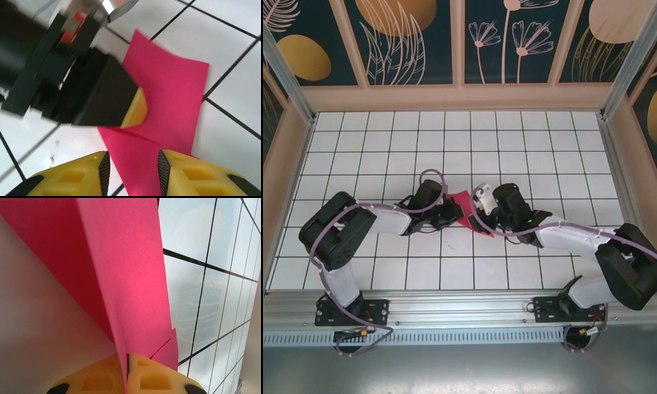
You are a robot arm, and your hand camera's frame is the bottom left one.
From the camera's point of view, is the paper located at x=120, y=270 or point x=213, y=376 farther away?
point x=213, y=376

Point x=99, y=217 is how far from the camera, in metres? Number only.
0.084

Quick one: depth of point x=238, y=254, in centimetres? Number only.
29.0

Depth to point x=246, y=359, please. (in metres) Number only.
0.584

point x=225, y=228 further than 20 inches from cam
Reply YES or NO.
NO

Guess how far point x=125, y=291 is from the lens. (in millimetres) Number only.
106

